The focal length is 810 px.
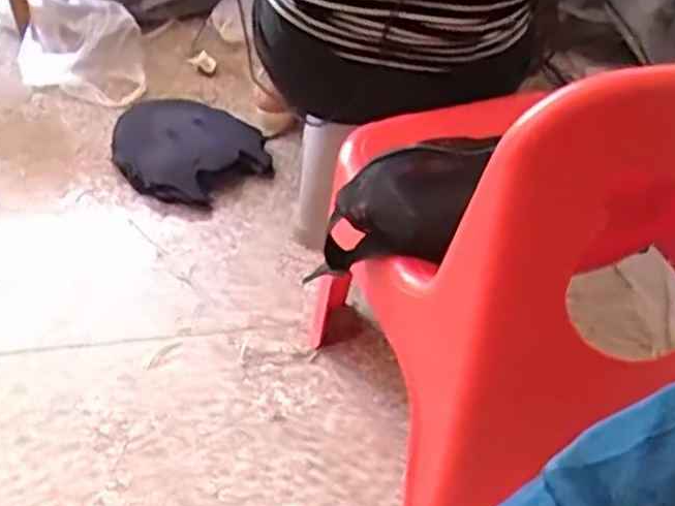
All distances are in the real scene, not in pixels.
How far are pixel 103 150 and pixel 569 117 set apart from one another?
1.06 meters

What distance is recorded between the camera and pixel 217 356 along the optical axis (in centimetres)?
107.5

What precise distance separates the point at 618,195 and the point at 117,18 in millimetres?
1240

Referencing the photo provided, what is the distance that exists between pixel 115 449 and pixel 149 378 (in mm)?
106

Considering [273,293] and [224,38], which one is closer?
[273,293]

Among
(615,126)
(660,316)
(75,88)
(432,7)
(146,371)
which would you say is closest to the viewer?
(615,126)

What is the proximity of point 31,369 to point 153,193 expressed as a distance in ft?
1.18

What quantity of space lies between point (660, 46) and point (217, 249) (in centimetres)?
90.0

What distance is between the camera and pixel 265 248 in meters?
1.22

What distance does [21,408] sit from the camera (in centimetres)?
101.7

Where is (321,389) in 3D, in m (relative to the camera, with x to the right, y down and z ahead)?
(-0.020, 0.174, 1.037)

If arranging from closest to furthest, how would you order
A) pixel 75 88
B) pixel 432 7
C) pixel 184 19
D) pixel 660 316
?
pixel 432 7
pixel 660 316
pixel 75 88
pixel 184 19

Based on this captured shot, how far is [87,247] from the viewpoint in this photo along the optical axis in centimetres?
122.3

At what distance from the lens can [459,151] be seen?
2.566 feet

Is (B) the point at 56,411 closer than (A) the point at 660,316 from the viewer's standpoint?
Yes

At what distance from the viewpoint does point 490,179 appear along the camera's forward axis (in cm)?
59.5

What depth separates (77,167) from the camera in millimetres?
1382

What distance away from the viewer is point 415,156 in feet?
2.49

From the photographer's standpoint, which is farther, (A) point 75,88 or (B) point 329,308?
(A) point 75,88

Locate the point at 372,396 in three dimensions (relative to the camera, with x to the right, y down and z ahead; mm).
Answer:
(45, 182, 1033)

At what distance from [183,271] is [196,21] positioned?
79.8cm

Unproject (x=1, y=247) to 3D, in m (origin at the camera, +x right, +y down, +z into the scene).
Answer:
(-0.502, -0.009, 1.220)

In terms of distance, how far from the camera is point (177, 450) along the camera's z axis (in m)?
0.97
